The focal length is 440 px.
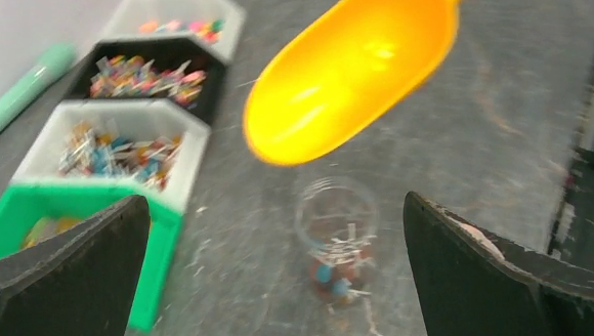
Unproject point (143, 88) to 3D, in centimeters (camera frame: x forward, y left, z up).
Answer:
(58.6, 20.7, 10.7)

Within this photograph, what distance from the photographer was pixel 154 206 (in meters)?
0.44

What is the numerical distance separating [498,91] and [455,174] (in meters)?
0.14

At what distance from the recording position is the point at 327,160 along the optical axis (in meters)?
0.52

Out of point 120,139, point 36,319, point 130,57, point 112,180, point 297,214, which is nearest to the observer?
point 36,319

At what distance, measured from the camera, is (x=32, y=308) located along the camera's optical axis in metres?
0.08

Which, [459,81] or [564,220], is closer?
[564,220]

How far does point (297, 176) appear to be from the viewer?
20.09 inches

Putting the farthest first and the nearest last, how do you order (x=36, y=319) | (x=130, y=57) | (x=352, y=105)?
(x=130, y=57) → (x=352, y=105) → (x=36, y=319)

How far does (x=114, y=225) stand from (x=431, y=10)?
7.18 inches

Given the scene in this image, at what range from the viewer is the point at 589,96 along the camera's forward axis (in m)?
0.53

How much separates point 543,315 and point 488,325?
0.02 m

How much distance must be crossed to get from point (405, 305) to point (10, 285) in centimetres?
37.9

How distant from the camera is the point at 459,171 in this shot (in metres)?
0.49

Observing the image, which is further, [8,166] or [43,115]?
[43,115]

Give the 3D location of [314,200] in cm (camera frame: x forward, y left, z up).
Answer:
(48.7, -1.9, -3.5)

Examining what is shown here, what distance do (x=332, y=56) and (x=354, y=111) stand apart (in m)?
0.03

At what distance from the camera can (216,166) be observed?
1.749 feet

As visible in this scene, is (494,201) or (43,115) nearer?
(494,201)

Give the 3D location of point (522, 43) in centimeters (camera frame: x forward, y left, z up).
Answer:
(59.9, -30.4, 16.8)

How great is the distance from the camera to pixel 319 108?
22.5 centimetres

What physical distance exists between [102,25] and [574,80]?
2.379 ft

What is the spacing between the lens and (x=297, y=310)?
41.7 cm
